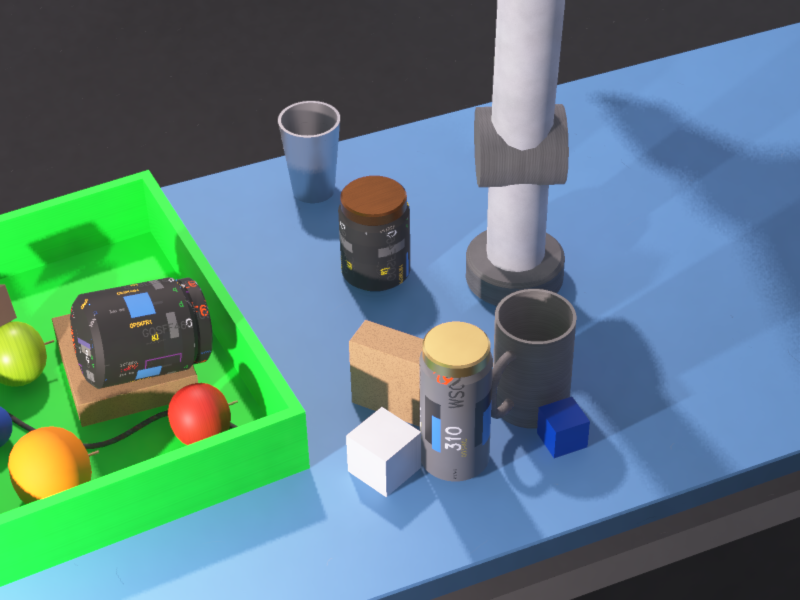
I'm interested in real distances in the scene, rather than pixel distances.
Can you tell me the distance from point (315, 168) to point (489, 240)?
0.23m

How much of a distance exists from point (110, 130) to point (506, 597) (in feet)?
7.61

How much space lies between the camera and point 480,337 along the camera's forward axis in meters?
1.37

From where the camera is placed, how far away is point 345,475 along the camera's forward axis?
1449 mm

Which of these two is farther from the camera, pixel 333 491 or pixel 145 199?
pixel 145 199

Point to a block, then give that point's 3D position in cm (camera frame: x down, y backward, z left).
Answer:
[563,427], at (11.6, -144.2, -14.9)

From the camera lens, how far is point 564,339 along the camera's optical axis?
142.4cm

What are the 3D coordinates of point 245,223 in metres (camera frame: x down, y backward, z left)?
(-0.083, -1.722, 0.168)

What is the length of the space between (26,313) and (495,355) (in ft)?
1.62

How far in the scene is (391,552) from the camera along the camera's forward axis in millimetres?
1382

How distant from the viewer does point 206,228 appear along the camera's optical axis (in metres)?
1.72

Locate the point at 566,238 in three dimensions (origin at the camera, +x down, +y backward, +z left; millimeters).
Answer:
(-66, -1695, -178)

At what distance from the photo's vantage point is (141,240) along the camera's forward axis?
1.70 metres

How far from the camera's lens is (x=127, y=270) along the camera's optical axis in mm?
1662

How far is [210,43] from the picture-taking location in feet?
11.15

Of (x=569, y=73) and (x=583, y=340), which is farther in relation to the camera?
(x=569, y=73)

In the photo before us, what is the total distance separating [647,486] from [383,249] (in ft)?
1.19

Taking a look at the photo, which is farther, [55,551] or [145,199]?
[145,199]
